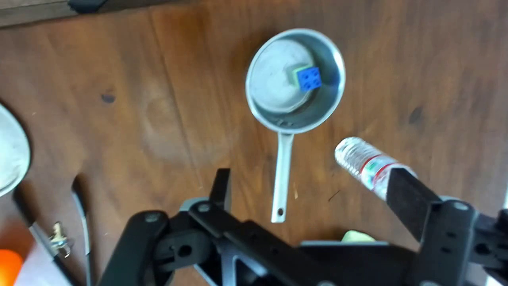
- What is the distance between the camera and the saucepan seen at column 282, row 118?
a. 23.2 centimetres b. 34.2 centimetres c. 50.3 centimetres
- c
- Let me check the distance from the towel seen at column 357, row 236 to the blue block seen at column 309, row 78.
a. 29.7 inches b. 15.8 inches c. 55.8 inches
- b
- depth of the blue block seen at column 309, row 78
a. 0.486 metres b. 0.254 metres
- a
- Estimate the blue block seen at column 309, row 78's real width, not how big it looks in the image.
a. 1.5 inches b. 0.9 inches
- a
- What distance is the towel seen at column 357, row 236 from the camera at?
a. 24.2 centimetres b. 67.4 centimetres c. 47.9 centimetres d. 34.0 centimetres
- b
